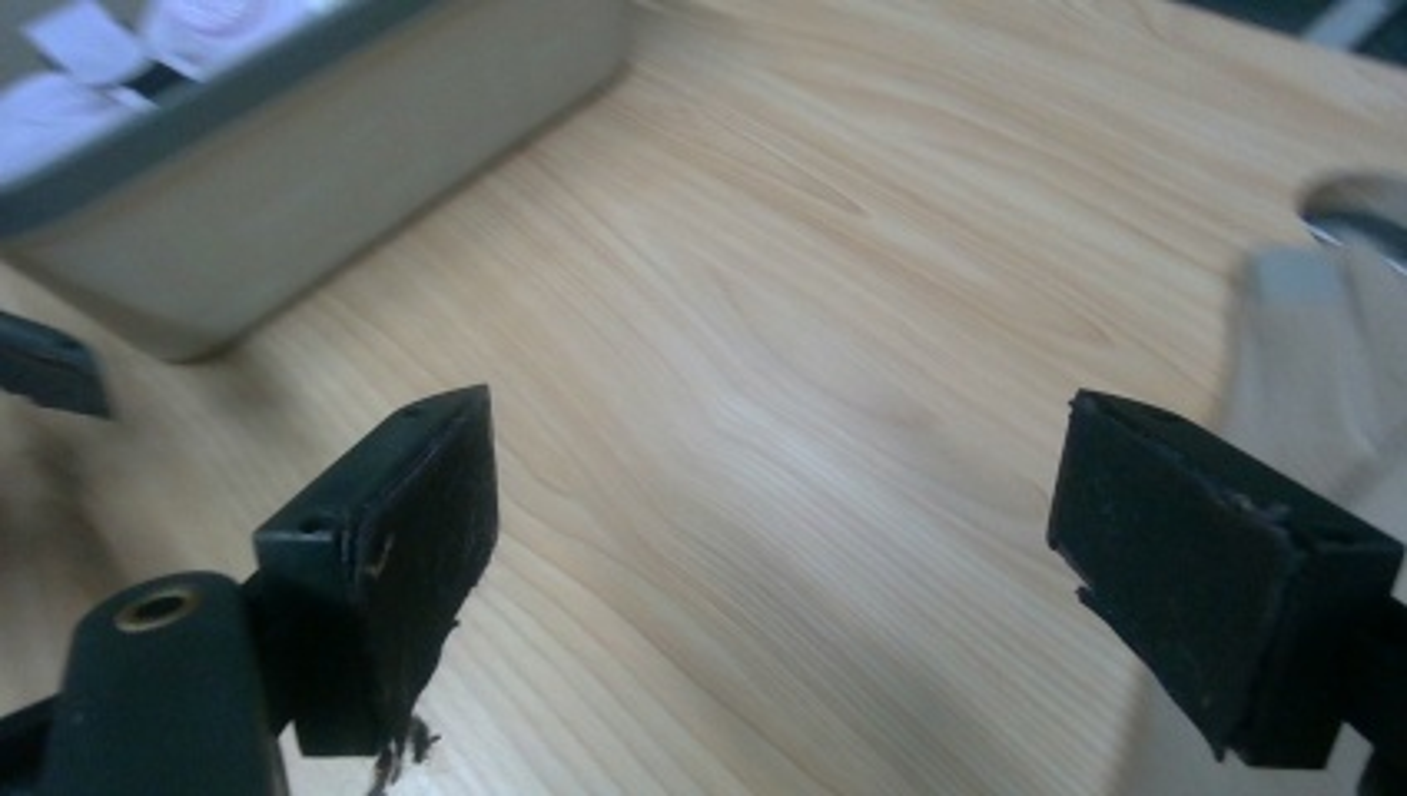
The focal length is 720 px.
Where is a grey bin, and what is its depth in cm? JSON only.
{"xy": [177, 223], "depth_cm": 23.3}
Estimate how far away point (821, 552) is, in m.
0.206
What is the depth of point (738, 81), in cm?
33.0
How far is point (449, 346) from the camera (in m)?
0.264
